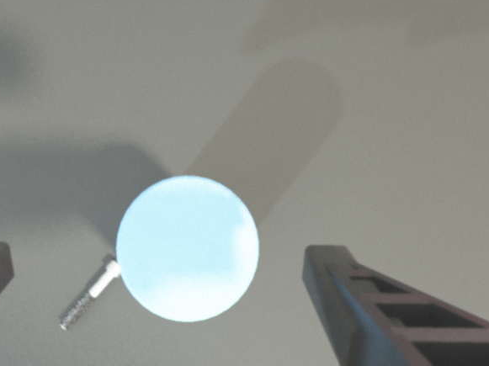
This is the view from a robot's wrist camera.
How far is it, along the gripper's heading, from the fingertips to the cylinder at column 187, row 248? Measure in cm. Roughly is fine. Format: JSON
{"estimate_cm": 3}
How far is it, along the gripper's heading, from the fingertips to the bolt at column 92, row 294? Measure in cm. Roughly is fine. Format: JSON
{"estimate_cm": 7}
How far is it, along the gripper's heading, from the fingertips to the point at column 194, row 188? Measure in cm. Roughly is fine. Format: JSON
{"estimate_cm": 4}
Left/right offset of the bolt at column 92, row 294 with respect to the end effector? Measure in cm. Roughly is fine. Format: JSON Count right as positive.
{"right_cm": -4}
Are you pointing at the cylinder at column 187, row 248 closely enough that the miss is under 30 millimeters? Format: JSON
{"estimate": true}
